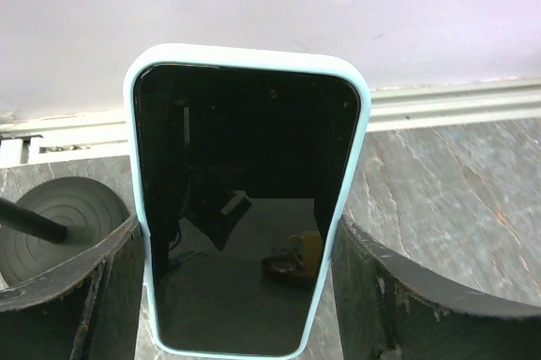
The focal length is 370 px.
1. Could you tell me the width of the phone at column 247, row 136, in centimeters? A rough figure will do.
7
